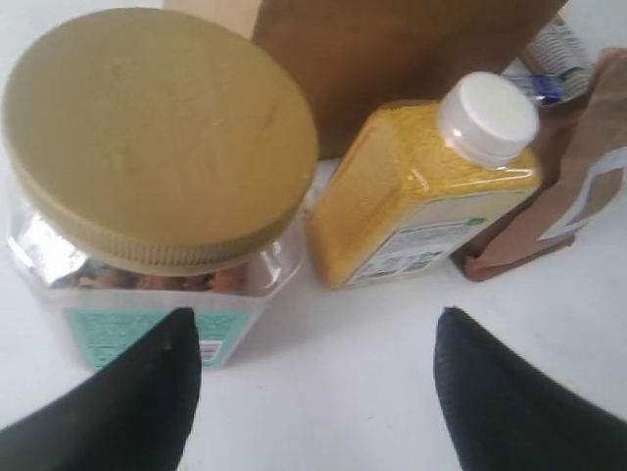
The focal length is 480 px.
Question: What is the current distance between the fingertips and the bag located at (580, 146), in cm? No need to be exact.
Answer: about 20 cm

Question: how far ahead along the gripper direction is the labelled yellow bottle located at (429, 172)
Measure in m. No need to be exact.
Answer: about 0.10 m

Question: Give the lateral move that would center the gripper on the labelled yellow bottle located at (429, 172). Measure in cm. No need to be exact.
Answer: right: 5 cm

